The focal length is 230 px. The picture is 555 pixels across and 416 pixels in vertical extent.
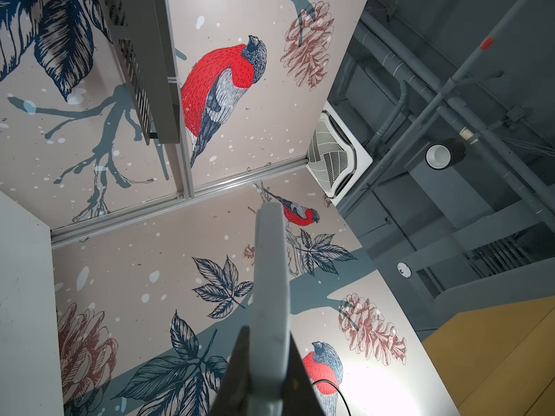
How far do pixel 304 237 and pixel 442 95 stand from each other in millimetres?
1487

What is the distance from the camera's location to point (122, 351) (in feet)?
2.01

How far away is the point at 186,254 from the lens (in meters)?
0.76

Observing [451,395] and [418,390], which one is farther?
[451,395]

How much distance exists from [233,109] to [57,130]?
0.42 m

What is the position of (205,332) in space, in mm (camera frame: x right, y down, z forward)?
(-211, 336, 670)

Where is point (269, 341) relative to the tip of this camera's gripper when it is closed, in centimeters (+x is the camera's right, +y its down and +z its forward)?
(0.4, -1.1, -2.4)

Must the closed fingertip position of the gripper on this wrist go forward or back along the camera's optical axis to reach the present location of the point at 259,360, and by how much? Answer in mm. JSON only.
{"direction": "back", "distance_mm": 26}

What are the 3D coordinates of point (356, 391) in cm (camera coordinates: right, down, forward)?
(22.4, 49.1, 69.5)

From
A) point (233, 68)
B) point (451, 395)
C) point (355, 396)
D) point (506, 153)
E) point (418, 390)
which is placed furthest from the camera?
point (506, 153)

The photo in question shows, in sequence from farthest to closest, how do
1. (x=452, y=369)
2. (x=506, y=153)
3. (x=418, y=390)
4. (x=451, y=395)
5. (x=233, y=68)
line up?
(x=506, y=153) > (x=452, y=369) > (x=451, y=395) > (x=418, y=390) > (x=233, y=68)

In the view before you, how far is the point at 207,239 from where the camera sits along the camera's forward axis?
2.628 feet

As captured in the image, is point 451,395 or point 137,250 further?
point 451,395

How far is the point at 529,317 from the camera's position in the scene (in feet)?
4.21

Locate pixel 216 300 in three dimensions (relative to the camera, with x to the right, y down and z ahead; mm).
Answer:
(-190, 266, 714)

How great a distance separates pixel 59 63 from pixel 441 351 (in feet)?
6.42

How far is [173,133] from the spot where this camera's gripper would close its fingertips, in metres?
0.42

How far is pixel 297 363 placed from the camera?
7.4 cm

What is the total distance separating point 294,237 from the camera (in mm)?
870

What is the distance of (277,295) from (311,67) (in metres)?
0.76

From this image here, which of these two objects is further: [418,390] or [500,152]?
[500,152]

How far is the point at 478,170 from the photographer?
1837 mm

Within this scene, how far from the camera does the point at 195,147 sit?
71.2cm

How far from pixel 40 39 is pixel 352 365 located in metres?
1.00

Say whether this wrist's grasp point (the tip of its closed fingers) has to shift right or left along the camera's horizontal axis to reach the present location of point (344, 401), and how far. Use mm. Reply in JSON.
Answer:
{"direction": "right", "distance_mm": 190}

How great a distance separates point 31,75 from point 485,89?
279.9 cm

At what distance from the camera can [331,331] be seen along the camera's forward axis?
2.443ft
